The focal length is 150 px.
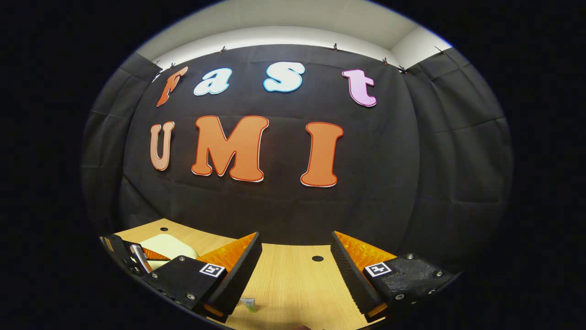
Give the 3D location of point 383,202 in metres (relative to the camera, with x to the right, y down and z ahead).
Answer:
(0.438, 0.122, 0.615)

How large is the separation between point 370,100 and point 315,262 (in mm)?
852

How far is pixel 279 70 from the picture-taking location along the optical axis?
0.499 m

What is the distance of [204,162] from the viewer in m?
0.543

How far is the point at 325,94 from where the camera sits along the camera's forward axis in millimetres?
523

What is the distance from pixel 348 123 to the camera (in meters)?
0.547

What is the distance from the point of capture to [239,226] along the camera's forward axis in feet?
1.981

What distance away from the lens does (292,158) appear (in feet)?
1.830

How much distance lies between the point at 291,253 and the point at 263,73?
36.33 inches

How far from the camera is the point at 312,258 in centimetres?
58.3

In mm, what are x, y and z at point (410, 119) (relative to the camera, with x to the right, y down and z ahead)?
(632, -359, 553)

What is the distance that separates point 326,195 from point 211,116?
1.988ft

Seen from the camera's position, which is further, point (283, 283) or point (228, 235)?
point (228, 235)

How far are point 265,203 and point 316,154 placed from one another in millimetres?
294

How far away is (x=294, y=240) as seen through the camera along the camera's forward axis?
62.6 centimetres

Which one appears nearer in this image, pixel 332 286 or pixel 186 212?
pixel 332 286

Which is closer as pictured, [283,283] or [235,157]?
[283,283]

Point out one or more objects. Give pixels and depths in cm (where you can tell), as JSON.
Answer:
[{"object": "counter", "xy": [293, 280], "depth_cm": 42.1}, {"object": "suitcase", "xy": [167, 245]}]
